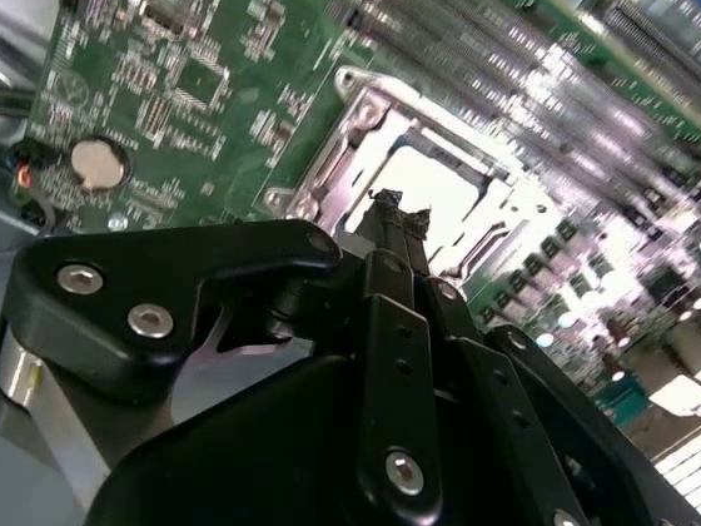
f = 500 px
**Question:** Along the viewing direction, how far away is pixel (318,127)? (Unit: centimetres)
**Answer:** 18.9 centimetres

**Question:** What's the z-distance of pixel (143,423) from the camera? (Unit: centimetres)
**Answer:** 6.9 centimetres

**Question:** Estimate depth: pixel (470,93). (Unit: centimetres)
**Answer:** 17.8 centimetres

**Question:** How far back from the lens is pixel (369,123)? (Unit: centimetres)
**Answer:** 18.1 centimetres

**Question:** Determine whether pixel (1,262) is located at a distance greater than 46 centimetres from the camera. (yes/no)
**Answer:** No

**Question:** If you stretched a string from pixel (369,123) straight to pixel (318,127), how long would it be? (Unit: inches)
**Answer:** 0.8 inches

